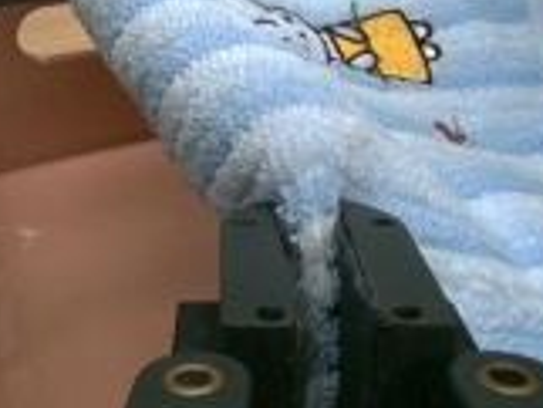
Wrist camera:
is the point at (x=308, y=241) further away than 200 mm from cam
Yes or no?
no
The point at (x=308, y=210) closer than the point at (x=11, y=143)? Yes or no?
yes
distance from camera to the point at (x=5, y=204), in mm? Roughly is fine.
about 301 mm
The point at (x=92, y=129) from the point at (x=308, y=241), distance, in mm? Roughly is fine.
about 234 mm
Let me know the depth of the point at (x=139, y=180). In mm, please. Roughly is fine.
about 320 mm
Which of these two is further from the camera: the point at (x=92, y=129), the point at (x=183, y=89)?
the point at (x=92, y=129)
